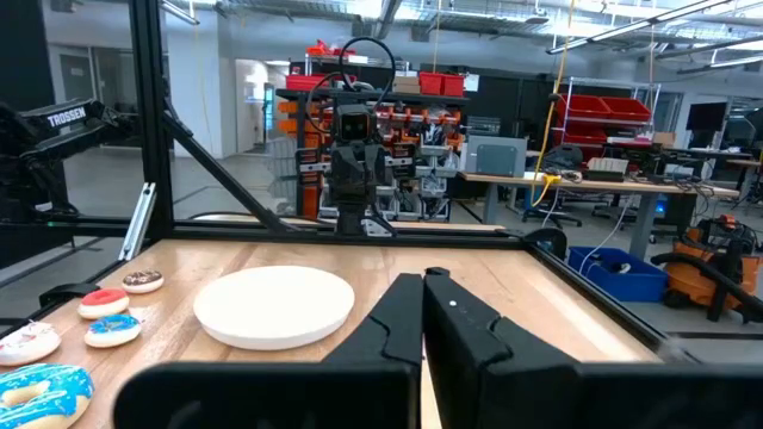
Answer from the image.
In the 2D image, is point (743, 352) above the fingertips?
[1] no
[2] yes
[1] no
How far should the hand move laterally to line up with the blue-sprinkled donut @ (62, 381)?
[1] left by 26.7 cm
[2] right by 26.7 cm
[1] left by 26.7 cm
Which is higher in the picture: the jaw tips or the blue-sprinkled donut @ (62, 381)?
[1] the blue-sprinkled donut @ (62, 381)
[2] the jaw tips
[2] the jaw tips
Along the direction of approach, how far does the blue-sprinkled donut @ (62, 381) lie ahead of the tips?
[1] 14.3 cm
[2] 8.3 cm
[1] 14.3 cm
